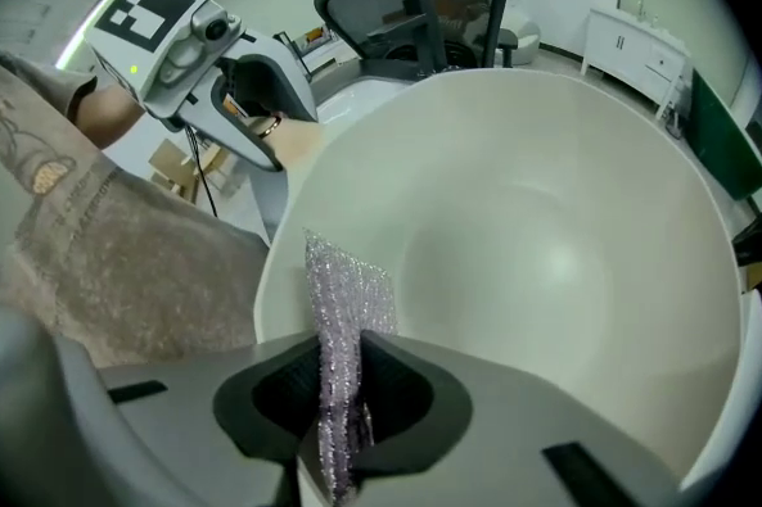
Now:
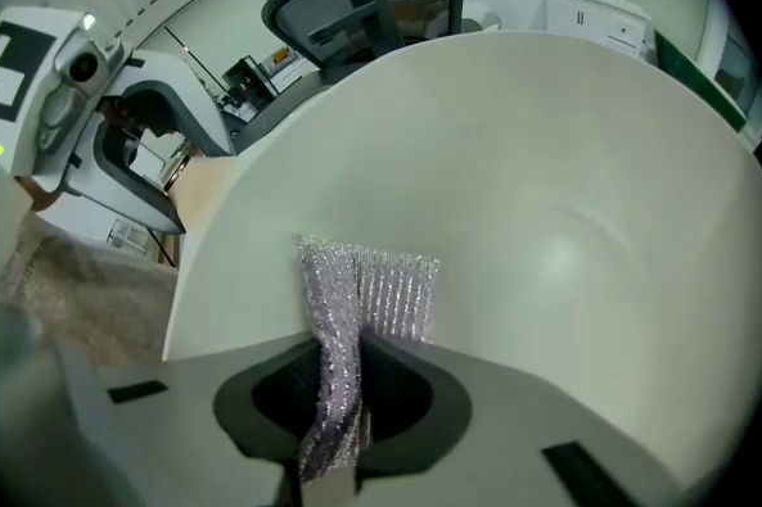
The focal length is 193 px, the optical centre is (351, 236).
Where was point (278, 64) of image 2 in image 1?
[310, 44]
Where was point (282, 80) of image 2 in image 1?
[313, 59]
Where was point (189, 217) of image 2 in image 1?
[288, 159]
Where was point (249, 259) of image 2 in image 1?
[336, 190]
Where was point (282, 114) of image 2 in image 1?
[324, 96]
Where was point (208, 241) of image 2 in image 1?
[313, 173]
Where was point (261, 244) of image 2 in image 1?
[344, 182]
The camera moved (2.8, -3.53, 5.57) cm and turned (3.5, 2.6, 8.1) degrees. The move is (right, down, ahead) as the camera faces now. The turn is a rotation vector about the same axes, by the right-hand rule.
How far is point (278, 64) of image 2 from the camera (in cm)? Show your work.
Same point in image 1: (310, 44)
Lens distortion: too large to triangulate
Estimated depth ≈ 304.3 cm
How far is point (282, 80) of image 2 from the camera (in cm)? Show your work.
Same point in image 1: (313, 59)
Lens distortion: too large to triangulate
Estimated depth ≈ 315.9 cm
